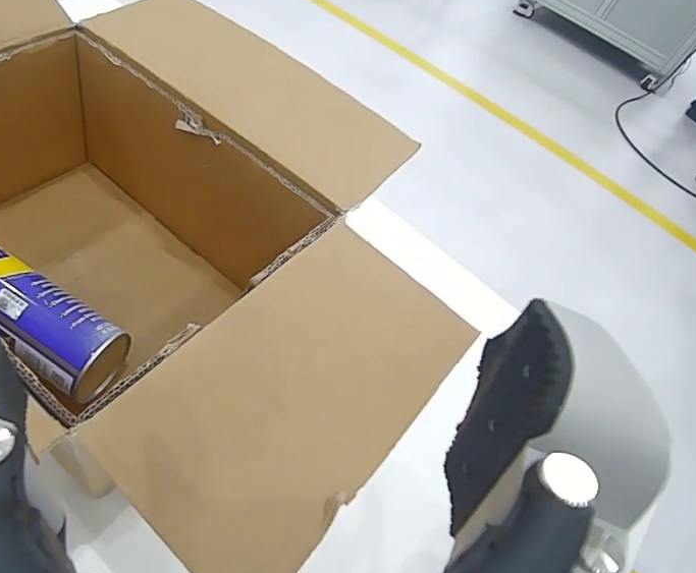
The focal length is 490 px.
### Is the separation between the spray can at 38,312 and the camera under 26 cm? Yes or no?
No.

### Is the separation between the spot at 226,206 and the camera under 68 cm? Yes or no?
Yes.

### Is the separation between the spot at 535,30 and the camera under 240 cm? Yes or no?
No.

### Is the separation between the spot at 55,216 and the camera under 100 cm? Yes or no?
Yes.

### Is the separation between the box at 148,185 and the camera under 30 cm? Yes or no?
No.

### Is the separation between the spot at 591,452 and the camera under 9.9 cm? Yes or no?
Yes.

